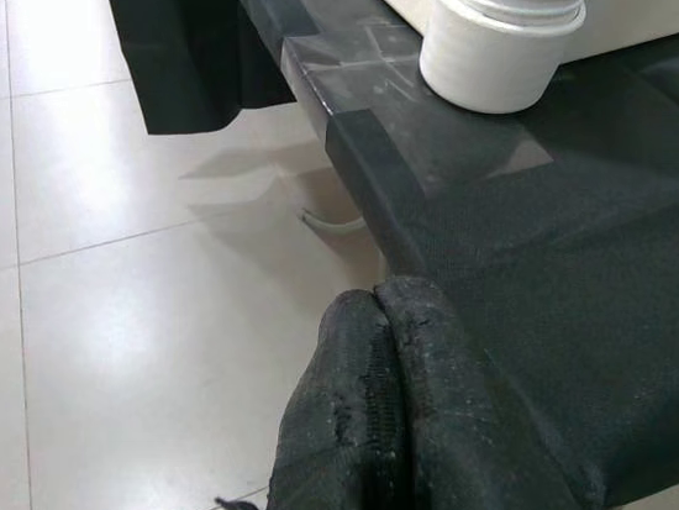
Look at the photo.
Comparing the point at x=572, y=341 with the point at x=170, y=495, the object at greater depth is the point at x=170, y=495.
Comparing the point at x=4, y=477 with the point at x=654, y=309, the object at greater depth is the point at x=4, y=477.
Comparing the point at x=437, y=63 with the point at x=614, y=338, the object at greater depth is the point at x=437, y=63.
